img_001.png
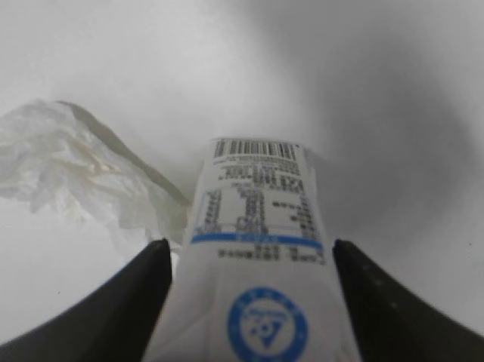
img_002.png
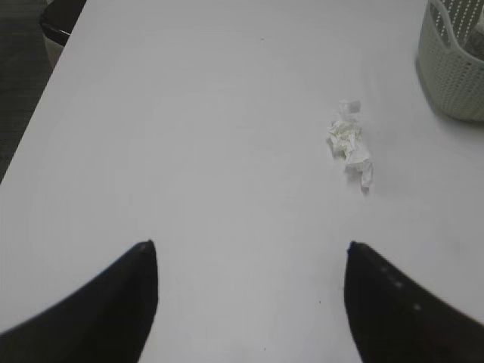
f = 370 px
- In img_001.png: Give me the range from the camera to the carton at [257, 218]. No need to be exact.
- Approximately 96 mm.
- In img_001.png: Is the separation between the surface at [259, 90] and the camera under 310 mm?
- Yes.
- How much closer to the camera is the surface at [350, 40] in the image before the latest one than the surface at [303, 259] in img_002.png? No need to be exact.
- 202 mm.
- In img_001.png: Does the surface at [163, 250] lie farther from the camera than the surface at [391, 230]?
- No.
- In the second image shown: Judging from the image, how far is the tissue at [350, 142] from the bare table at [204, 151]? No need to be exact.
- Approximately 159 mm.
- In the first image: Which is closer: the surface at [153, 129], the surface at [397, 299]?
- The surface at [397, 299].
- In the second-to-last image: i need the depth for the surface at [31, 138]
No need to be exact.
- Approximately 141 mm.
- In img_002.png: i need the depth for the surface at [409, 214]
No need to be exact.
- Approximately 362 mm.
